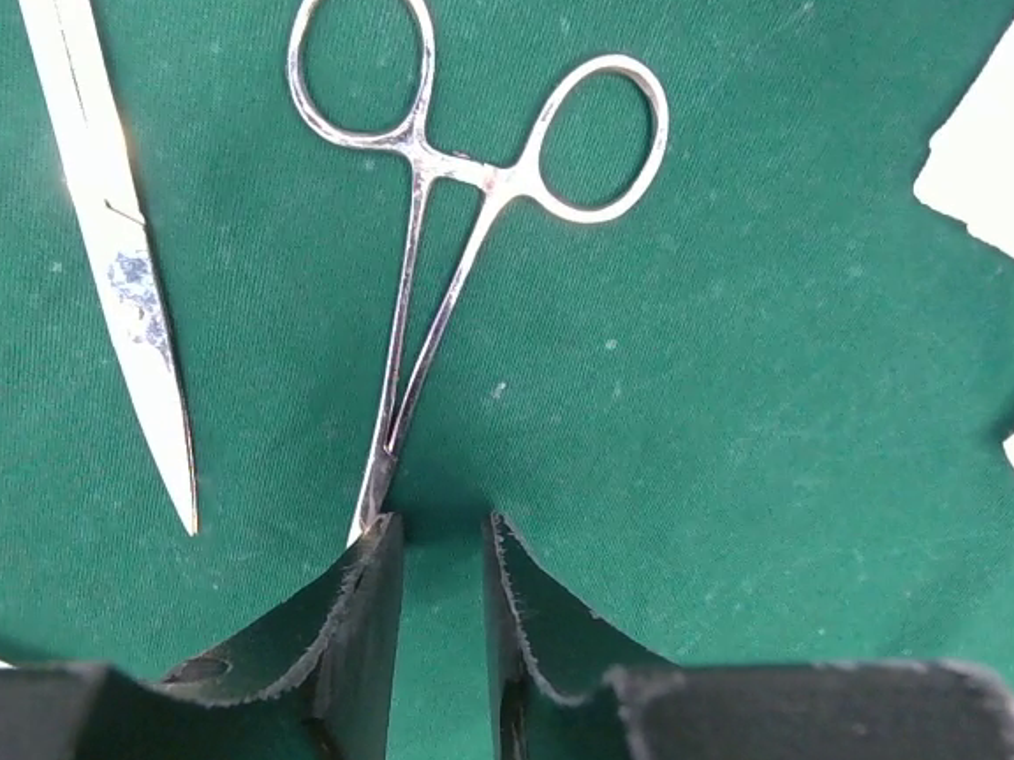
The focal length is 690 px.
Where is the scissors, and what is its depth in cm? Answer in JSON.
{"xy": [76, 81], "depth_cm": 10.8}
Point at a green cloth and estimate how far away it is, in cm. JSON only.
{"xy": [738, 398], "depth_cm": 14.6}
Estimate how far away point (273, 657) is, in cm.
7.5
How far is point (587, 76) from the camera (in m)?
0.12
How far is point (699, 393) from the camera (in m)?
0.14
